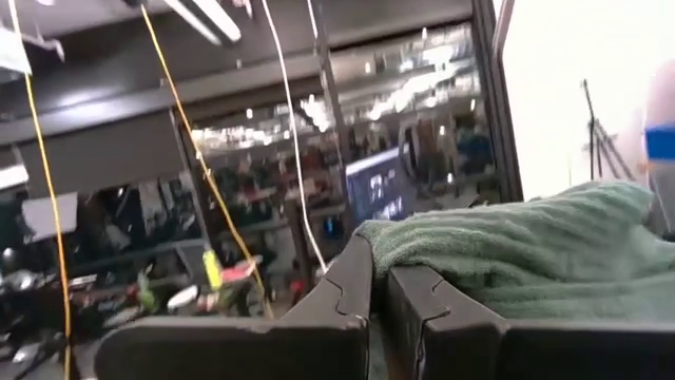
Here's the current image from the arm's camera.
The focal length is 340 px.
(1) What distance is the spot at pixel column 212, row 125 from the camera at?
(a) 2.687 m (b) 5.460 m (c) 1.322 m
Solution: a
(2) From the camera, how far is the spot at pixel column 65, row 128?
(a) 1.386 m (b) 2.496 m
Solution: b
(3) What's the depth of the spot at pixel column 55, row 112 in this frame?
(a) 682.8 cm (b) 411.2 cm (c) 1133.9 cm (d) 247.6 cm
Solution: d
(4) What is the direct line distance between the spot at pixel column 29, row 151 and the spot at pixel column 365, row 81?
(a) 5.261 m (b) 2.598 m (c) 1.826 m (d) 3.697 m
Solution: b
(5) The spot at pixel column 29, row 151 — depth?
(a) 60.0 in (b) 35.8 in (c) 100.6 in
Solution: c
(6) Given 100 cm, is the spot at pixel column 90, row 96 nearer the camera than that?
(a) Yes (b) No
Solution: b
